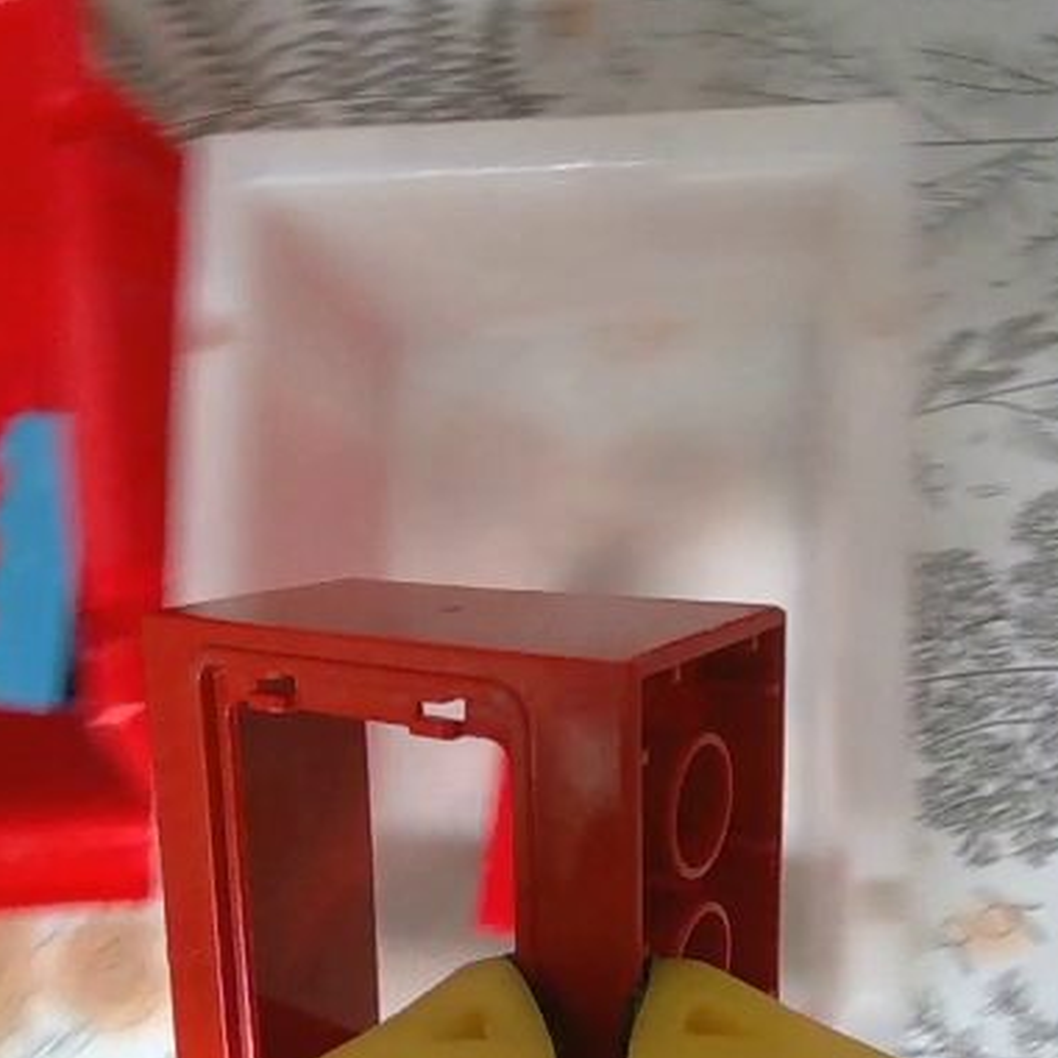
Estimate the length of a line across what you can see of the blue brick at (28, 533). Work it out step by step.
Actual size ≈ 6.5 cm
Opposite edges: (17, 711), (36, 414)
Apparent size = √((36 − 17)² + (711 − 414)²) = 298 px
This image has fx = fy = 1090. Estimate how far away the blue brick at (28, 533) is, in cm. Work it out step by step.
Distance from the camera = focal length × actual size / apparent size = 1090 × 6.5 / 298 = 23.8 cm
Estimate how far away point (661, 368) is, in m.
0.251
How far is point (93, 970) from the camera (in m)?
0.262
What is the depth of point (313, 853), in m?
0.118
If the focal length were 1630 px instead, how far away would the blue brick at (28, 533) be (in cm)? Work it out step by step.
Distance from the camera = focal length × actual size / apparent size = 1630 × 6.5 / 298 = 35.6 cm
